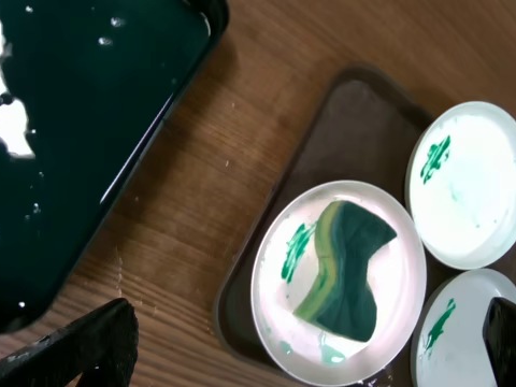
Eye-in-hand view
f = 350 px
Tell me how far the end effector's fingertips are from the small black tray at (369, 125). About 290 millimeters straight-line.
